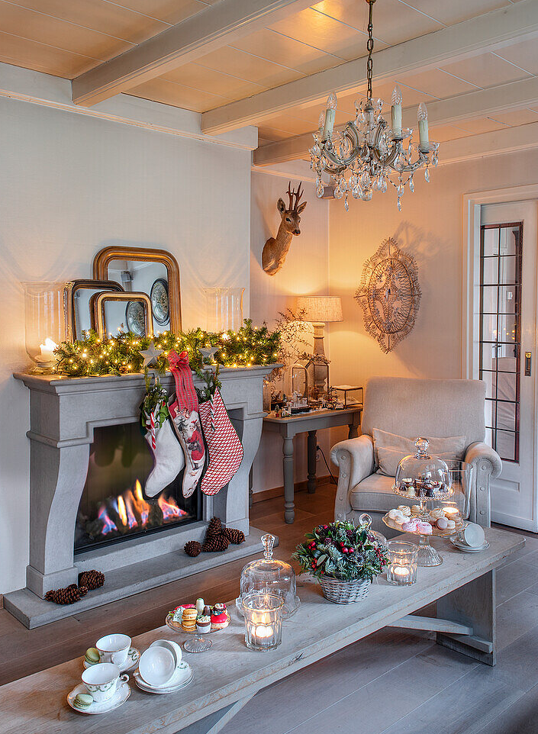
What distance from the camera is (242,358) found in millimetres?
3728

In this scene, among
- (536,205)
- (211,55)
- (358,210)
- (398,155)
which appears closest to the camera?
(398,155)

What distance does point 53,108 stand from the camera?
315cm

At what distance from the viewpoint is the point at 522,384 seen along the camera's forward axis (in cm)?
426

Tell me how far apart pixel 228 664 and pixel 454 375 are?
3292mm

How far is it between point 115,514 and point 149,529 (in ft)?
0.85

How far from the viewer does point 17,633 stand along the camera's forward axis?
282cm

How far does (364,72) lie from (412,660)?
8.60 ft

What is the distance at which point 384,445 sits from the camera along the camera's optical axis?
13.3 feet

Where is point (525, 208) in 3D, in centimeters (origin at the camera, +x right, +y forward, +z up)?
(171, 424, 106)

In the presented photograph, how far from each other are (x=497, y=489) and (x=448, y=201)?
81.3 inches

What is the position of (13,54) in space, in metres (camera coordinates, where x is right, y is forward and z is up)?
(-1.17, 2.85, 1.43)

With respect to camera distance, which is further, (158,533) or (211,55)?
(158,533)

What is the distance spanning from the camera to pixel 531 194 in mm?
4142

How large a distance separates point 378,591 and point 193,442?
146cm

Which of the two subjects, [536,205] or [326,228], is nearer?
[536,205]

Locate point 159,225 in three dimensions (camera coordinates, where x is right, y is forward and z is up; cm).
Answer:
(-64, 362, 82)

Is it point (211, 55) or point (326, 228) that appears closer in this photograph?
point (211, 55)

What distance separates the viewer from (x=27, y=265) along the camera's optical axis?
3091mm

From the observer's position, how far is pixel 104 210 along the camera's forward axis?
338 cm

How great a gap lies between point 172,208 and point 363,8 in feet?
5.35

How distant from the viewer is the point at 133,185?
11.5 ft

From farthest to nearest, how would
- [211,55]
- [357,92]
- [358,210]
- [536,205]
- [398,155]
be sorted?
[358,210]
[536,205]
[357,92]
[211,55]
[398,155]
